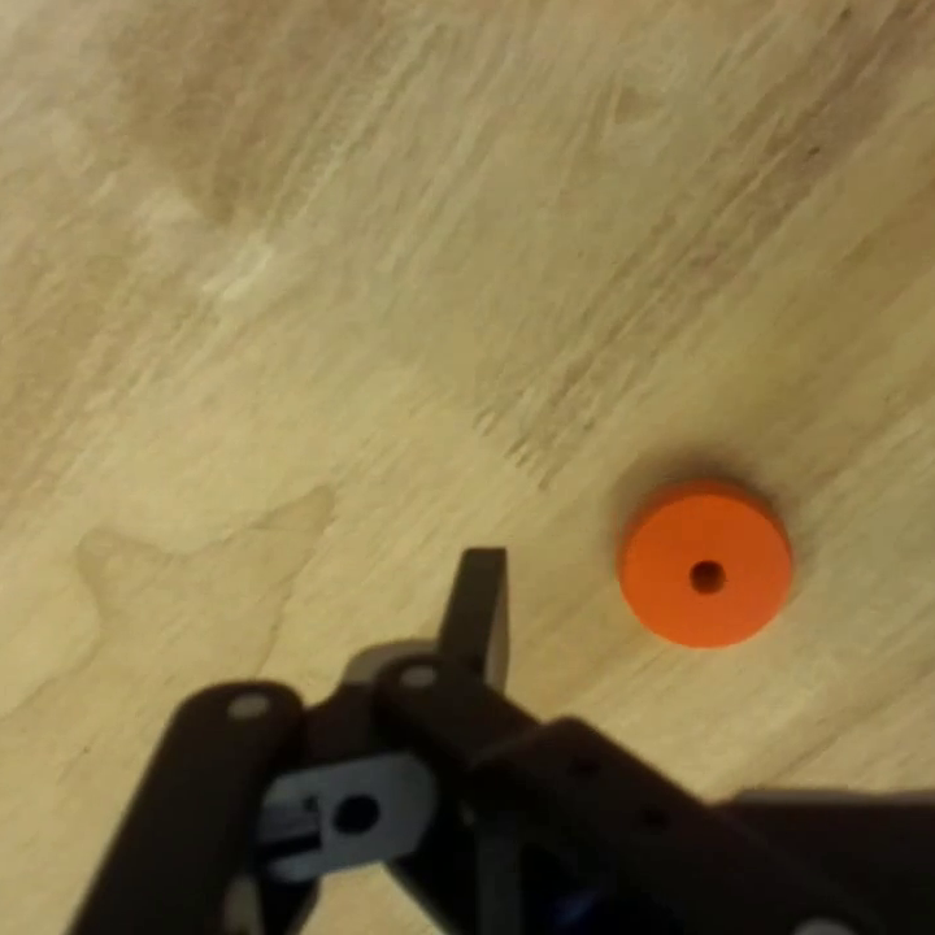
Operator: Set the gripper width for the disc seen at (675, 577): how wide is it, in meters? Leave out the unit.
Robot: 0.036
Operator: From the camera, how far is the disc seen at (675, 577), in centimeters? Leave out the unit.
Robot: 20.0
